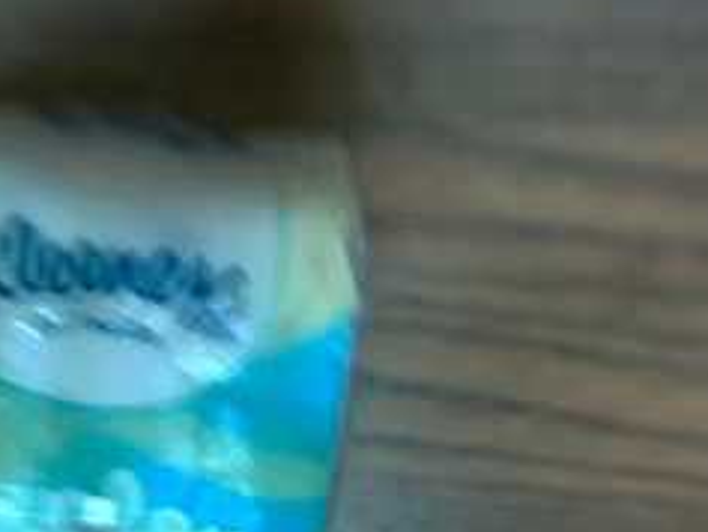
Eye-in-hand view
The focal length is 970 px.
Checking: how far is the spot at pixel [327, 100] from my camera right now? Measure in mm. 118 mm
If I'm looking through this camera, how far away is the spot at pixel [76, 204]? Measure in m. 0.090 m
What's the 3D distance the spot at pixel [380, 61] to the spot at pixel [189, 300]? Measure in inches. 1.6 in
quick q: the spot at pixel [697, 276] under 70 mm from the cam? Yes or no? No
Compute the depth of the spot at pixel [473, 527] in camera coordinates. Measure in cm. 14.6 cm
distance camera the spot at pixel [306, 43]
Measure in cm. 11.5 cm
